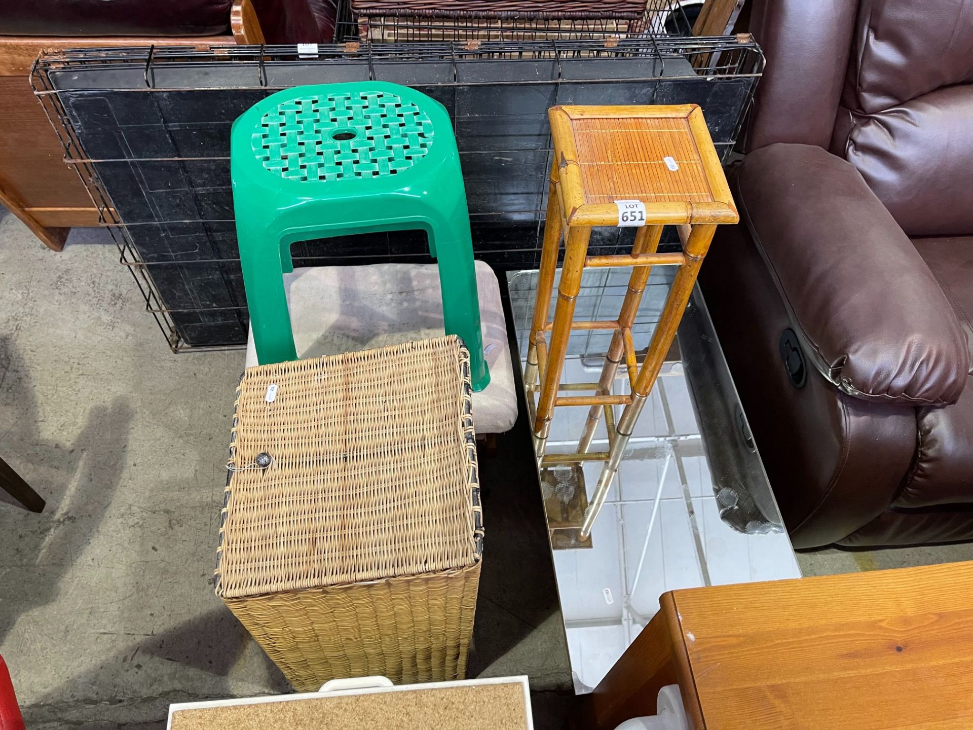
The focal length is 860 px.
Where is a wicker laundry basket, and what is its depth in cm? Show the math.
Pixel: (356, 514)
Edge pixels: (350, 674), (365, 351)
Span in pixels = sqrt((365 - 350)^2 + (674 - 351)^2) = 323 px
Physical span ≈ 45.7 cm
Distance = focal length * physical span / span in pixels = 860 * 45.7 / 323 = 121.7 cm
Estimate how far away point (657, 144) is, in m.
1.249
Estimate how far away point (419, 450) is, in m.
1.214
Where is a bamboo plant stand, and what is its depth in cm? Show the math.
Pixel: (644, 197)
Edge pixels: (580, 536), (650, 107)
Span in pixels = sqrt((650 - 580)^2 + (536 - 107)^2) = 435 px
Physical span ≈ 62.8 cm
Distance = focal length * physical span / span in pixels = 860 * 62.8 / 435 = 124.2 cm
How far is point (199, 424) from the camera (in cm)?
186.5
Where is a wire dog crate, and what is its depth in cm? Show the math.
Pixel: (481, 88)
Edge pixels: (84, 182), (755, 83)
Span in pixels = sqrt((755 - 84)^2 + (182 - 83)^2) = 678 px
Physical span ≈ 120.7 cm
Distance = focal length * physical span / span in pixels = 860 * 120.7 / 678 = 153.1 cm
